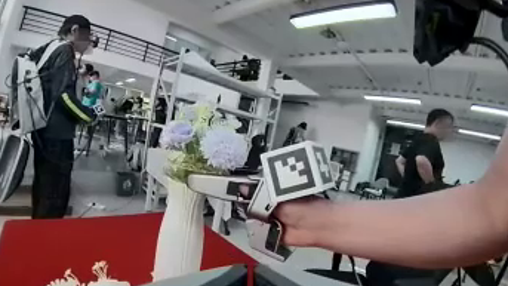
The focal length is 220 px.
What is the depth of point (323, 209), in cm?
28.5
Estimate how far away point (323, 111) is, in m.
4.955
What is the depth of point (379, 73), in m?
3.855
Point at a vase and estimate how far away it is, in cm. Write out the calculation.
Pixel: (178, 254)
Opposite edges: (160, 229), (201, 235)
Apparent size = sqrt((201 - 160)^2 + (235 - 229)^2) = 41 px
True size: about 7.8 cm
Depth = focal length * true size / apparent size = 220 * 7.8 / 41 = 41.9 cm
